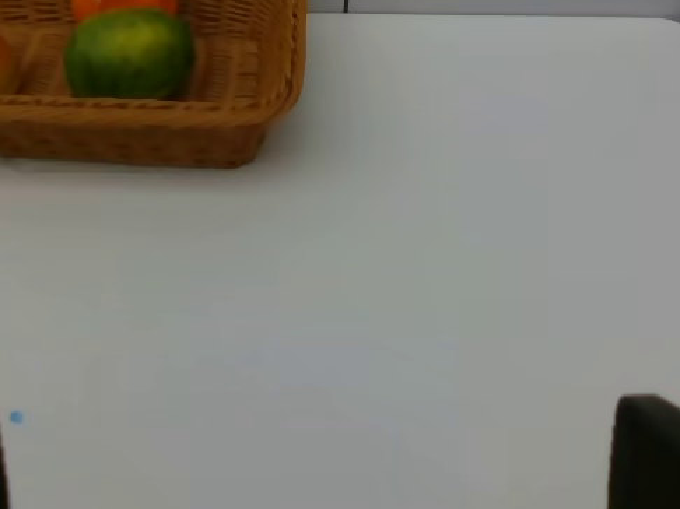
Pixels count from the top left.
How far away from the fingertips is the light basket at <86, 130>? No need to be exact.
around 41 centimeters

